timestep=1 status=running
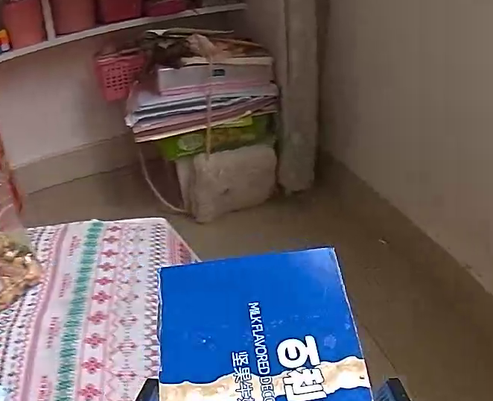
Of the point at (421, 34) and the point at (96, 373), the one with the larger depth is the point at (421, 34).
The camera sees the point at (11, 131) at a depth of one thousand one hundred ninety millimetres.
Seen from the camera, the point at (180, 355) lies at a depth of one hundred eleven millimetres.
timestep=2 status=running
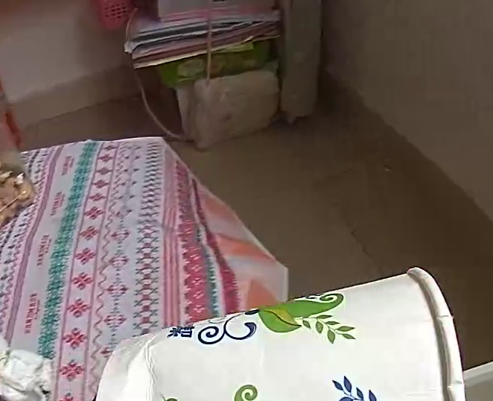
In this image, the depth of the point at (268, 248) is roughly seven hundred forty-seven millimetres.
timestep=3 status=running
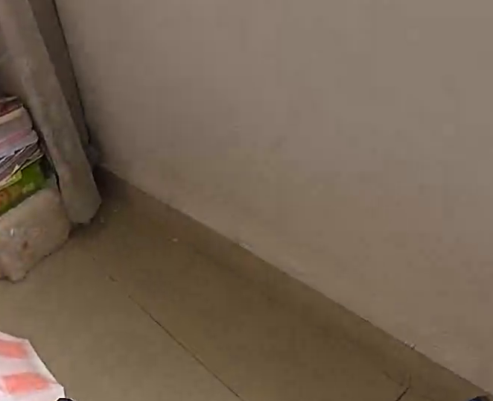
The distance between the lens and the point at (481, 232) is three hundred seventy-six millimetres.
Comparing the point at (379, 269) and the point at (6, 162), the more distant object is the point at (6, 162).
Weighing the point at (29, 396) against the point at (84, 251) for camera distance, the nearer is the point at (29, 396).
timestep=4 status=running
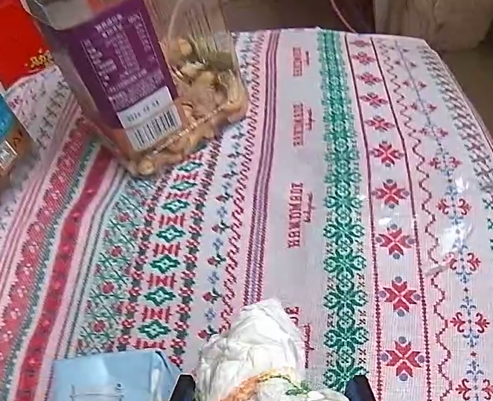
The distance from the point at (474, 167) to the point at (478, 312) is eighty-four millimetres.
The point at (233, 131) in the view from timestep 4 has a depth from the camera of two hundred ninety-four millimetres.
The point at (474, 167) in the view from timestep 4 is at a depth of two hundred twenty-two millimetres.
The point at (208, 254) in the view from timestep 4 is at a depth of two hundred twenty-seven millimetres.
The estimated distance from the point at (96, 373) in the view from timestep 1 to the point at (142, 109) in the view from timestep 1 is six hundred sixty-six millimetres.
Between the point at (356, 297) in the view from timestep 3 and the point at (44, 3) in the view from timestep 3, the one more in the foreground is the point at (356, 297) in the view from timestep 3.
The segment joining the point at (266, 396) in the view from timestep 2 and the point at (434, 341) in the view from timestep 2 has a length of thirty-seven millimetres.
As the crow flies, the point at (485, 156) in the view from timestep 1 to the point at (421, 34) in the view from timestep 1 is two hundred thirty-one millimetres.
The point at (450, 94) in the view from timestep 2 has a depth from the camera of six hundred seventy-five millimetres.
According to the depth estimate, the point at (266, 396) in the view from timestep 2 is eighty-six millimetres from the camera.
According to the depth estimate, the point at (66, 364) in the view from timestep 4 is one hundred sixty-seven millimetres from the camera.
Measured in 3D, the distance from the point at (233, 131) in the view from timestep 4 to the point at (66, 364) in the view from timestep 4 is one hundred eighty millimetres.
